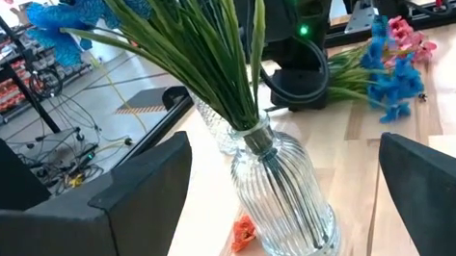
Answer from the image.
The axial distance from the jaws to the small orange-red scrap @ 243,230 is 5.0 in.
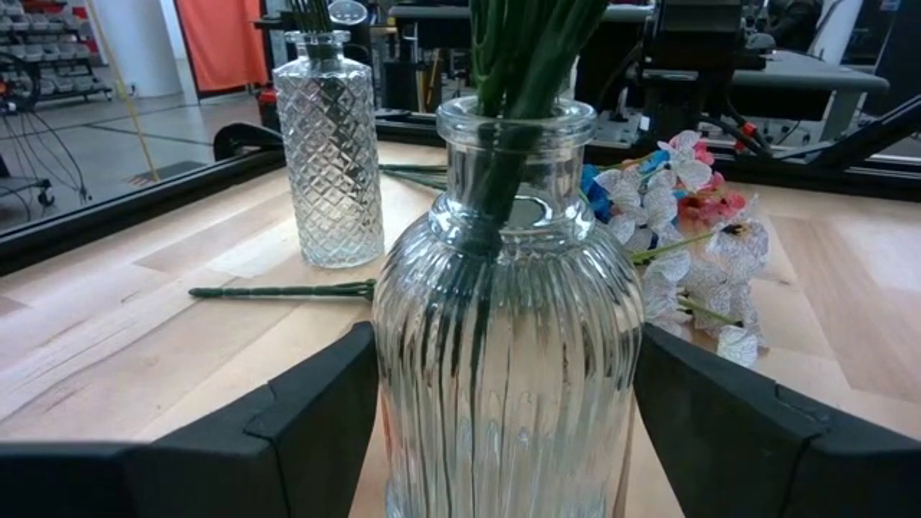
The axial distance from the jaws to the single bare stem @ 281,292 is 5.6 in.
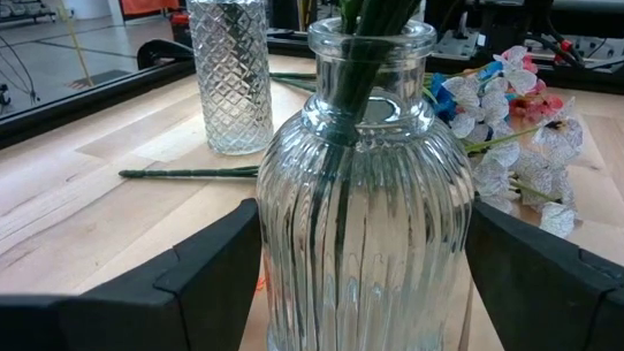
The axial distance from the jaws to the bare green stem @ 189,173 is 5.7 in.
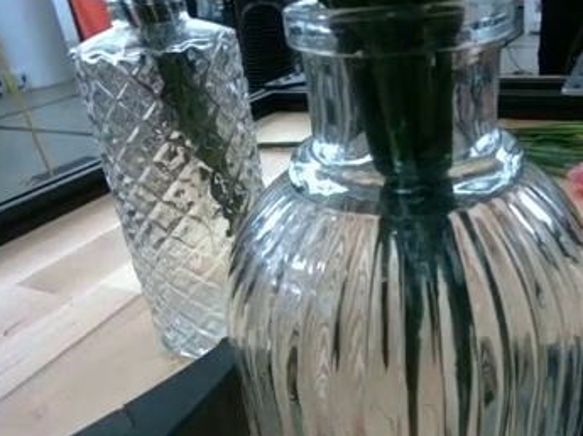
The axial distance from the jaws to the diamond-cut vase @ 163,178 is 3.4 in.
